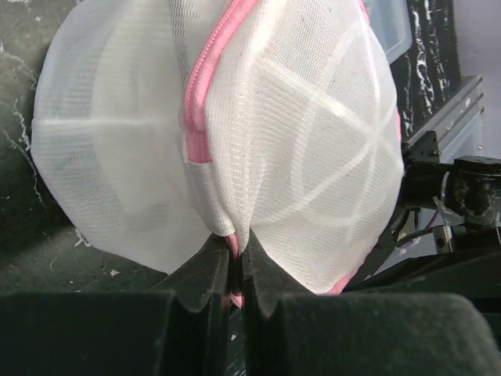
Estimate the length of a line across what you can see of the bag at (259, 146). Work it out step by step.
True size ~ 20.3 cm
Endpoints: (32, 146), (399, 146)
Size in pixels = 399 - 32 = 367 px
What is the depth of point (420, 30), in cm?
45.4
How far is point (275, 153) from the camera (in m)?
0.130
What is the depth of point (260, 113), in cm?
12.1
